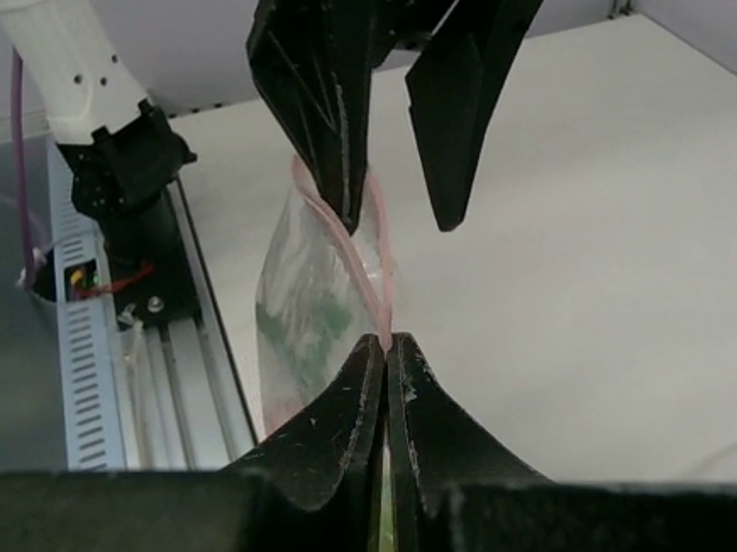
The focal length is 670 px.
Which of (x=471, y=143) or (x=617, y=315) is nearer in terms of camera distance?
(x=471, y=143)

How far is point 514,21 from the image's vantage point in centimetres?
23.7

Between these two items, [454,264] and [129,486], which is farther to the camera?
[454,264]

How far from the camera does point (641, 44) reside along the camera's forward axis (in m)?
0.898

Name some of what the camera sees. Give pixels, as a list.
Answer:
- zip-top bag (305,290)

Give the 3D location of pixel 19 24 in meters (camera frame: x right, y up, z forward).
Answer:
(-0.244, 0.177, 0.469)

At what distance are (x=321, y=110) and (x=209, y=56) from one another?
0.681 meters

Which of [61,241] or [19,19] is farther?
[61,241]

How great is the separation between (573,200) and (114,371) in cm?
46.2

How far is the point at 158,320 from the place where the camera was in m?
0.582

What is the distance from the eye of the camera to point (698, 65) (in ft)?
2.803

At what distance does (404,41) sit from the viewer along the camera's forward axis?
27.3cm

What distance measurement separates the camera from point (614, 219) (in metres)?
0.649

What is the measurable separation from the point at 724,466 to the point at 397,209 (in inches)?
14.65

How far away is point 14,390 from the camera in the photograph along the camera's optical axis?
21.64 inches

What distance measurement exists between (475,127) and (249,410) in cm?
34.6

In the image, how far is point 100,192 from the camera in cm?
54.6

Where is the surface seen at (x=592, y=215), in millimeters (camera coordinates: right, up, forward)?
(225, 61, 654)
